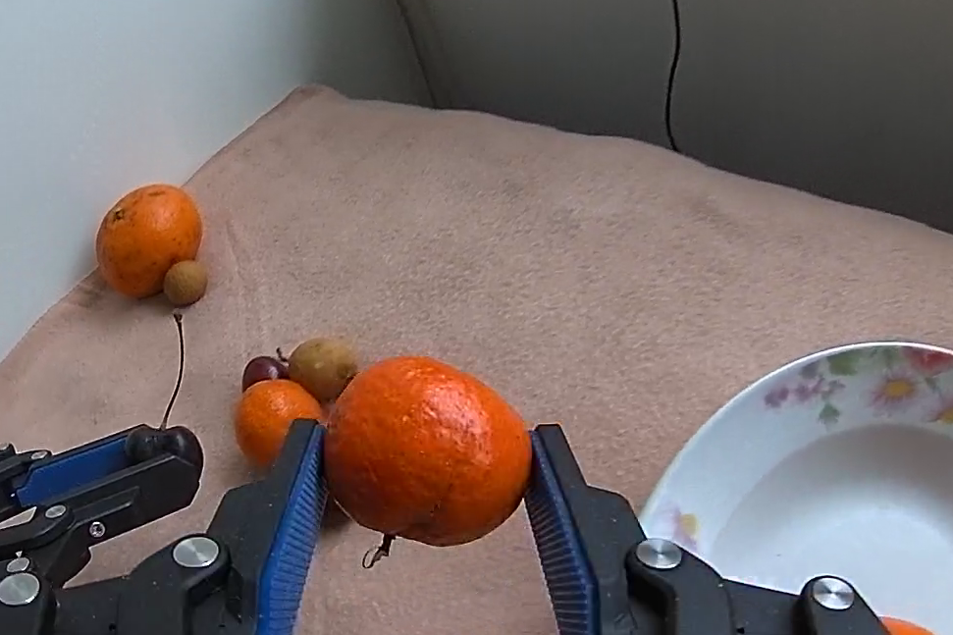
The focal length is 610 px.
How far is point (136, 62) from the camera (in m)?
0.362
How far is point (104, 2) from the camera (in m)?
0.327
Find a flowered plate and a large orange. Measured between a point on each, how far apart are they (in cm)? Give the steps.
Flowered plate: at (907, 473), depth ≈ 14.7 cm
Large orange: at (427, 455), depth ≈ 9.8 cm
Gap across the image ≈ 16.7 cm
Depth gap = 14.7 - 9.8 = 4.9 cm
Total distance = sqrt(gap across the image^2 + depth gap^2) = sqrt(16.7^2 + 4.9^2) = 17.4 cm
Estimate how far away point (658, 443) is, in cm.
20.2
